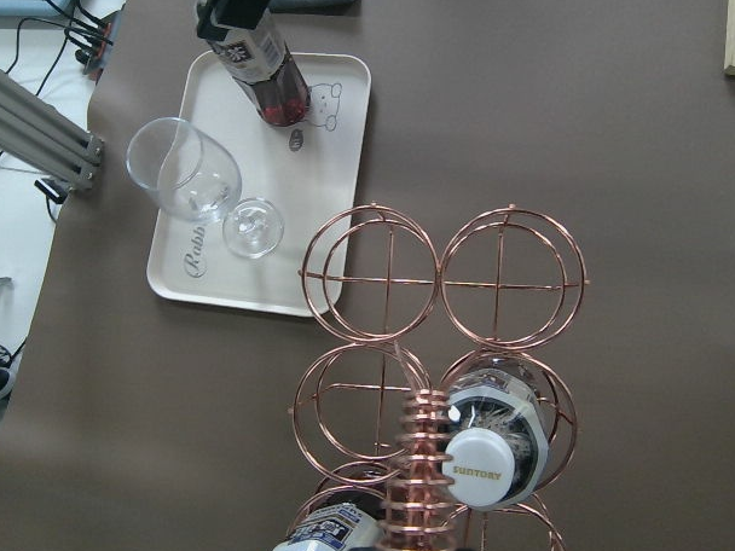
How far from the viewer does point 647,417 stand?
528 mm

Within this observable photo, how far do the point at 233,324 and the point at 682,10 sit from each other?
59.4 cm

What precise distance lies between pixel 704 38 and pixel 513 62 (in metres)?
0.201

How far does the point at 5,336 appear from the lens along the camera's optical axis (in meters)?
0.760

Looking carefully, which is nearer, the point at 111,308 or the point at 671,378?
the point at 671,378

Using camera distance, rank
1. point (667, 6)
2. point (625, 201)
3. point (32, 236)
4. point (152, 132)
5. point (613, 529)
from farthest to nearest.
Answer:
point (32, 236), point (667, 6), point (625, 201), point (613, 529), point (152, 132)

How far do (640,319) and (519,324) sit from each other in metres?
0.116

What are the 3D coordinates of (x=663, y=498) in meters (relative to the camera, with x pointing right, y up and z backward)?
(0.272, -0.206, -0.512)

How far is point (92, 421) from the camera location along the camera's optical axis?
61.1 cm

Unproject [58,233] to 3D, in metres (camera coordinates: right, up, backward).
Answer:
(-0.361, 0.049, -0.661)

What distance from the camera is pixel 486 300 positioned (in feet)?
1.887

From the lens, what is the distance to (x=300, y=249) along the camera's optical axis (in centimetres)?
61.4

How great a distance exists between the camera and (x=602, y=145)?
0.589m

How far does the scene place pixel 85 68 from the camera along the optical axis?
2.674 ft

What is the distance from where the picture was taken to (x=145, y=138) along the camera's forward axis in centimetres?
45.0

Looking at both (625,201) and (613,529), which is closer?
(613,529)

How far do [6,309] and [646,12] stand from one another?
87.8 cm

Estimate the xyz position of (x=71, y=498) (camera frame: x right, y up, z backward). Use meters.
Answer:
(-0.314, -0.237, -0.596)

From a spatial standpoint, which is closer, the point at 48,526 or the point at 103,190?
the point at 48,526

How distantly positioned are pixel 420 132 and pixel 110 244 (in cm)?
37.6

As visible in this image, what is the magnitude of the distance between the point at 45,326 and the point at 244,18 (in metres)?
0.435

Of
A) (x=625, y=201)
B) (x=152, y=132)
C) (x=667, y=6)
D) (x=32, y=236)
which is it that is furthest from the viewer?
(x=32, y=236)

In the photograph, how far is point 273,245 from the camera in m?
0.618
